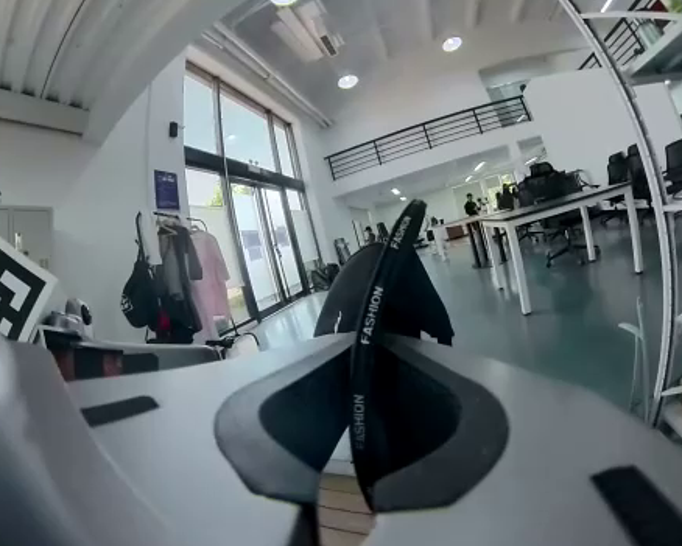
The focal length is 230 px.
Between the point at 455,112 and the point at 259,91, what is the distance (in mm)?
5067

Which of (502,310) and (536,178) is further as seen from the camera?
(536,178)

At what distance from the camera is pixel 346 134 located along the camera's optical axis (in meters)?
6.253

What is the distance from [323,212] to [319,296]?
2.331 metres

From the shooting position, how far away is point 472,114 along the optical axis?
4.847 meters

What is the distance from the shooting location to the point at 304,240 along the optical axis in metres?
5.505

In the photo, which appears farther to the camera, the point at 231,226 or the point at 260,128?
the point at 260,128

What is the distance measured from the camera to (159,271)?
5.638ft

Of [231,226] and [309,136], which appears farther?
[309,136]

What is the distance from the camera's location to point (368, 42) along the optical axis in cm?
431.7

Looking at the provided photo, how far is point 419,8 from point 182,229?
6.940m

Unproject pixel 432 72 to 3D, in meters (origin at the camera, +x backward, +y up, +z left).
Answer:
(-4.859, 5.680, -2.526)

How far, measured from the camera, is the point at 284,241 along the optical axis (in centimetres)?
475.9

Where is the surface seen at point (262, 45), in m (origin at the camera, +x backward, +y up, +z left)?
(-3.284, 4.379, 1.753)

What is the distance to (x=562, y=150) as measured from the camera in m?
3.502

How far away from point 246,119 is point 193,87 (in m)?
1.363

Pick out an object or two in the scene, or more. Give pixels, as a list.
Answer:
- black fabric cap (400,297)

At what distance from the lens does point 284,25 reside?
9.326 feet
